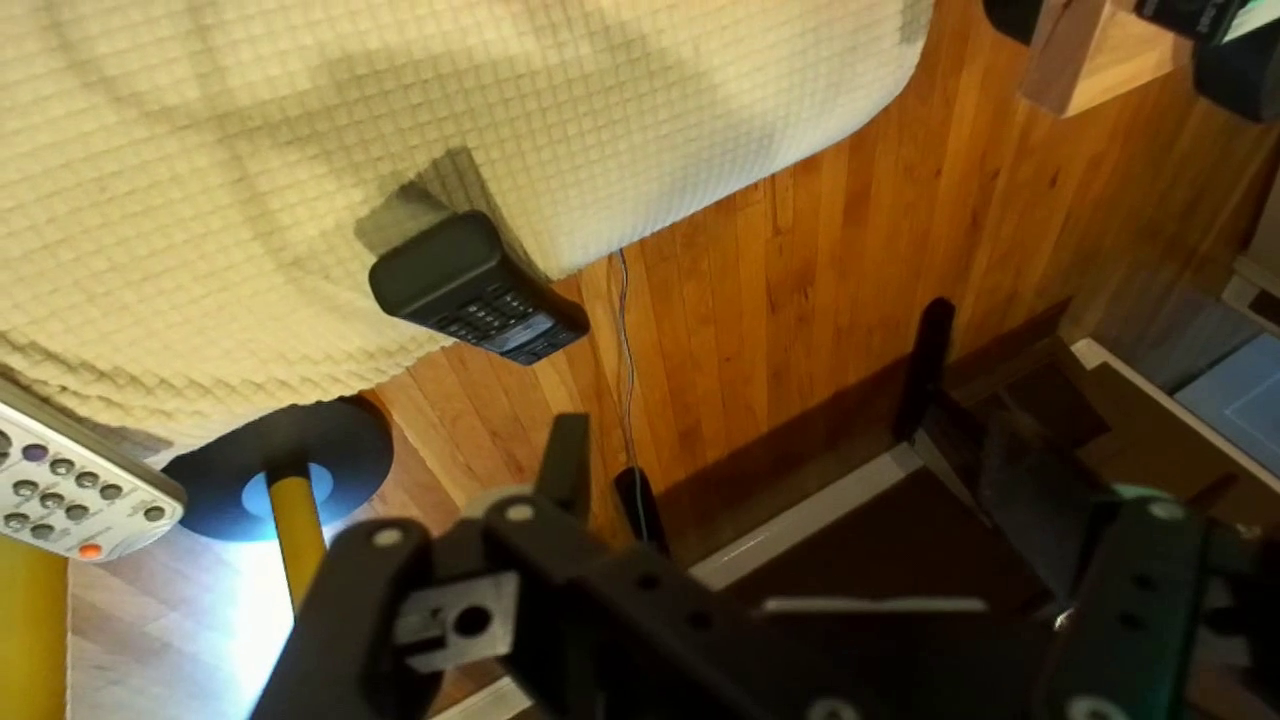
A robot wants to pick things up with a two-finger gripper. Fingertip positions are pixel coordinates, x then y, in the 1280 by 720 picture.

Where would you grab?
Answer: [[406, 337], [534, 239]]

